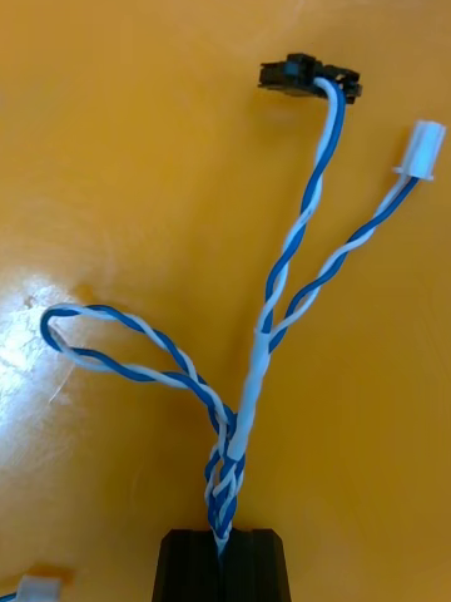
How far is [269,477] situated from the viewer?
0.321ft

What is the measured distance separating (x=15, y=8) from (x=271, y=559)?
0.104 meters

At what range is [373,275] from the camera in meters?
0.086

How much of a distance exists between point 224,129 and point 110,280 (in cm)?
3.2

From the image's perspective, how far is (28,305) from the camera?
0.089 meters

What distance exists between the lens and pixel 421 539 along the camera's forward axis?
0.101 m

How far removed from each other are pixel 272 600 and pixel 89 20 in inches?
3.91

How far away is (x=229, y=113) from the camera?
7.9 centimetres

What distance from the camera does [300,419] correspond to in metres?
0.094

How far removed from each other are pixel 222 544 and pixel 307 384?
0.118ft

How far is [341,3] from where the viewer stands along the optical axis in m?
0.075

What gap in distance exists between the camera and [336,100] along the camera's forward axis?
0.072 meters

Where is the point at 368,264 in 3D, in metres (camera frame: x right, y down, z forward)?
(0.025, -0.006, 0.086)

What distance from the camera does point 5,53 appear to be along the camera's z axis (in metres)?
0.077

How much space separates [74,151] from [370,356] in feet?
0.206

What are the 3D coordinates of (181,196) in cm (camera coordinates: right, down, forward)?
(-0.7, -1.7, 8.3)

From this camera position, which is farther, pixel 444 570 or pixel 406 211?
pixel 444 570

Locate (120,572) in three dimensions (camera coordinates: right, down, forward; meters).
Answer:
(-0.022, 0.058, 0.105)

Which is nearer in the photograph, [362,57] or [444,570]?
[362,57]

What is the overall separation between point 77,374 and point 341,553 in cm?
6.6
